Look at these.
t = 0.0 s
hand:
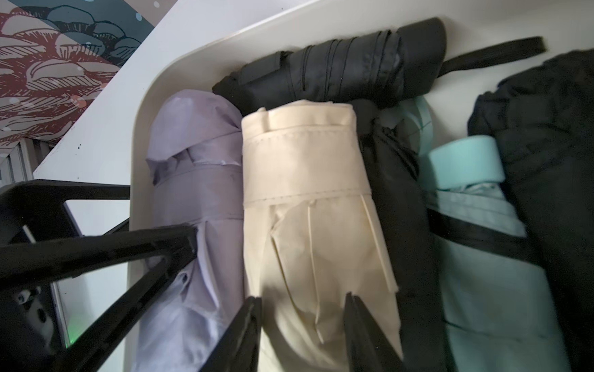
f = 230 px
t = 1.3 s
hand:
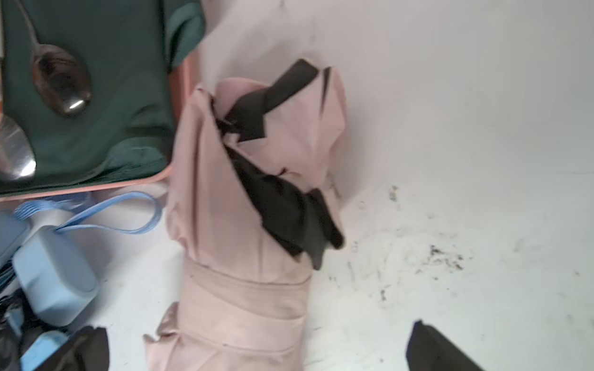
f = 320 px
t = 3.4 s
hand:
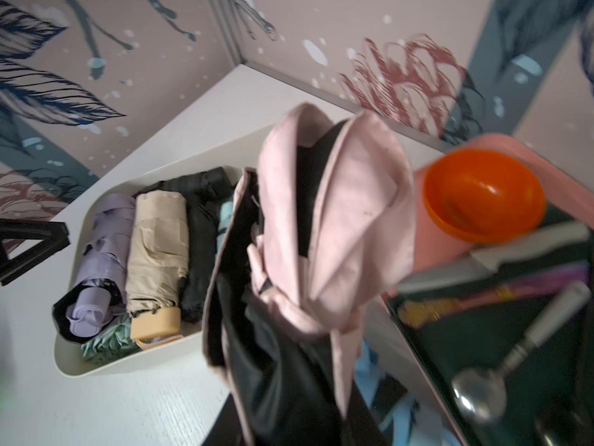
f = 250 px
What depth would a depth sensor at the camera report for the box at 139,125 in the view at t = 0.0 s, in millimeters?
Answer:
Depth: 169 millimeters.
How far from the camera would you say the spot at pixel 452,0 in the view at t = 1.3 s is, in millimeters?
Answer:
Its depth is about 185 millimeters.
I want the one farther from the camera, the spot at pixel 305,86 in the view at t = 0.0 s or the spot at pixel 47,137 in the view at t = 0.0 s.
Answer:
That would be the spot at pixel 47,137 in the view at t = 0.0 s.
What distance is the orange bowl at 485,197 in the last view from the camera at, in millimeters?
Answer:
That's 297 millimeters.
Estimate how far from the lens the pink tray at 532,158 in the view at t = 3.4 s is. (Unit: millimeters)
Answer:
The camera is 341 millimeters from the pink tray at 532,158 in the view at t = 3.4 s.
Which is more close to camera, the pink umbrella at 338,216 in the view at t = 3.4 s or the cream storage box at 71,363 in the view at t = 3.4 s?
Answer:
I'd say the pink umbrella.
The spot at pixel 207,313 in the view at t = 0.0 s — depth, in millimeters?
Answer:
95 millimeters.
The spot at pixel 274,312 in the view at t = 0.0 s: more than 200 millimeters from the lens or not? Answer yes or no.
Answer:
No.
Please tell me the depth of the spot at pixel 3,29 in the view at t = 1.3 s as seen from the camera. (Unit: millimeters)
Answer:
Its depth is about 219 millimeters.
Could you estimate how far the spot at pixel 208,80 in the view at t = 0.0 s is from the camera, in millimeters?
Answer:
173 millimeters, roughly.
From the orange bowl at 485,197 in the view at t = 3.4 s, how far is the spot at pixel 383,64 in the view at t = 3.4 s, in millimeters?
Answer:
About 263 millimeters, straight-line.
